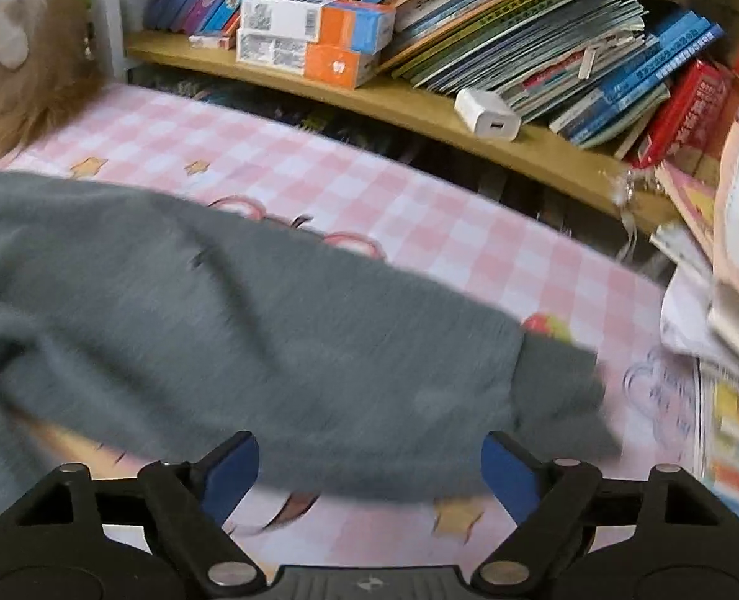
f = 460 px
So is the white charger near (486, 115) further from the camera than 0.83 m, would you say?
A) No
B) Yes
Answer:
A
is the sweatshirt near (198, 320) more distant from the lens than the spot at pixel (253, 167)
A) No
B) Yes
Answer:
A
At what distance from the camera does the spot at pixel (363, 49) appear?
A) 0.226 m
B) 1.100 m
C) 0.383 m
D) 0.650 m
Answer:
C
What depth does the camera see the spot at pixel (22, 157) at?
A) 0.179 m
B) 0.088 m
C) 0.361 m
D) 0.044 m
Answer:
C
Calculate the distance from the sweatshirt near (198, 320) to the white charger near (486, 115).
A) 0.412 m
B) 0.285 m
Answer:
B
Can you tell how far the spot at pixel (386, 443) is from the camera?
A) 0.307 m
B) 0.211 m
Answer:
B
Estimate the camera's range to the spot at pixel (133, 224).
A) 0.275 m
B) 0.116 m
C) 0.178 m
D) 0.422 m
Answer:
A
Depth reading at the spot at pixel (735, 190)?
A) 0.241 m
B) 0.414 m
C) 0.711 m
Answer:
A
